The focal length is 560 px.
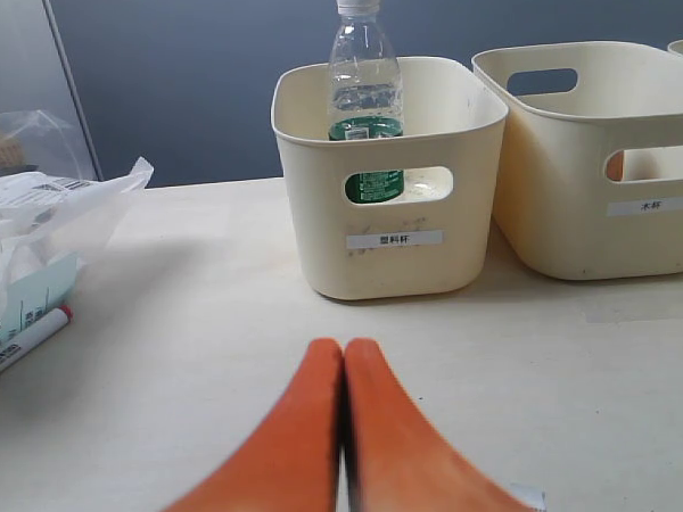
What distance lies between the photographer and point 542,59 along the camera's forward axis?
2.066ft

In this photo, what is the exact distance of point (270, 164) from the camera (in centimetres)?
118.5

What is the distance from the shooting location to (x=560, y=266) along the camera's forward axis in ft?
1.58

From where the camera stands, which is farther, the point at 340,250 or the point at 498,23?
the point at 498,23

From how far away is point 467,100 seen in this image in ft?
1.77

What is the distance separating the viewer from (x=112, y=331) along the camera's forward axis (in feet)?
1.55

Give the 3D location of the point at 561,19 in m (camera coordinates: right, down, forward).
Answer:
(0.413, -0.443, 1.048)

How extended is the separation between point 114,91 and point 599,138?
37.47 inches

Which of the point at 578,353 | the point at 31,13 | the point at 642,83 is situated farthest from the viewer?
the point at 31,13

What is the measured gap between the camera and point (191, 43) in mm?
1052

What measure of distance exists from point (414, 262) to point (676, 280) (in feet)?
0.74

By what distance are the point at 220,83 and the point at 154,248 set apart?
23.58 inches

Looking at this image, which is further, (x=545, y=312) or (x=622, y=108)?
(x=622, y=108)

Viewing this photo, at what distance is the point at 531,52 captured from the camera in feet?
2.05

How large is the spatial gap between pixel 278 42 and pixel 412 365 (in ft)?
2.71

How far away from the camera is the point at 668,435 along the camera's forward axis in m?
0.35

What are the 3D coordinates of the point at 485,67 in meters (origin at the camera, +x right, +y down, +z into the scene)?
(0.158, -0.207, 0.613)

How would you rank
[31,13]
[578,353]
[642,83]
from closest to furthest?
[578,353] < [642,83] < [31,13]

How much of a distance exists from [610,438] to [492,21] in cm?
89.8

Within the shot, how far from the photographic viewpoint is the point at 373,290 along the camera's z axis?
475 mm

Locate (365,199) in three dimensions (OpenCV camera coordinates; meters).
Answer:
(0.023, -0.053, 0.522)

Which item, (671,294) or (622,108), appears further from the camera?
(622,108)

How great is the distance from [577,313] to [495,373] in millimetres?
104
